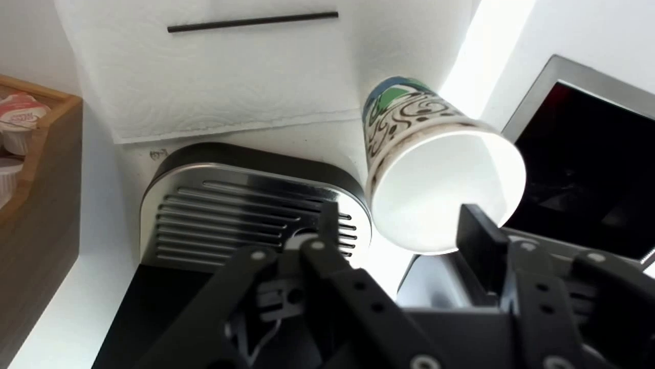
What's the length of the vector from point (213, 135) to point (532, 332), in centimeters?
Answer: Looks like 28.3 cm.
From where this photo was taken, how far away is point (623, 21), in centimeters?
Answer: Its depth is about 29.3 cm.
What's the distance to point (504, 148) from the camera position, in centimeters?
Answer: The camera is 20.8 cm from point (504, 148).
Of the two, point (246, 195) and point (202, 320), which is closest to the camera?
Answer: Point (202, 320), it seems.
Which has more distance from the camera: point (213, 135) or point (532, 332)?
Answer: Point (213, 135) is further away.
